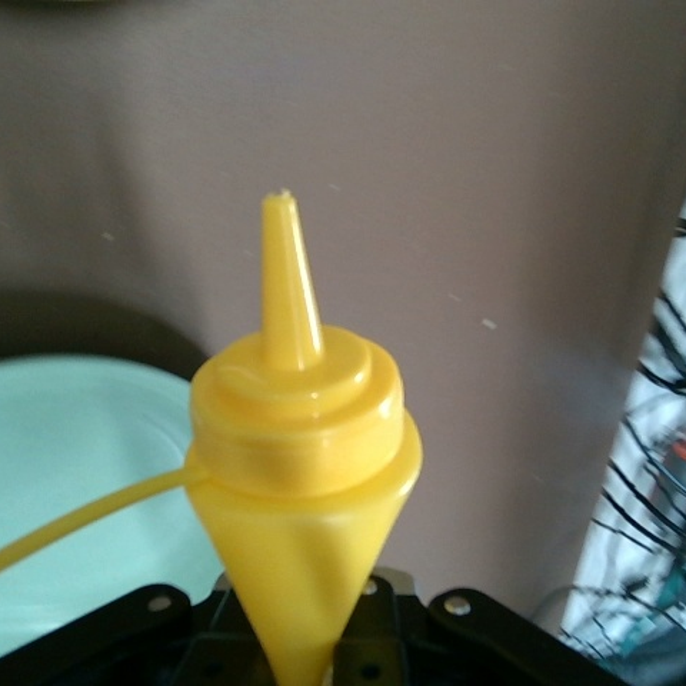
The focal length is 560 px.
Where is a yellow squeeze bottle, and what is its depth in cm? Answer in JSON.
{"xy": [306, 450], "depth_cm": 9.8}
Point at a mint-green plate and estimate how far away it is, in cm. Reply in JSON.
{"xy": [16, 442], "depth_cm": 25.0}
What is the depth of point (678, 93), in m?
0.32
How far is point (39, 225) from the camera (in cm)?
22.0
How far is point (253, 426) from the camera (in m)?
0.10
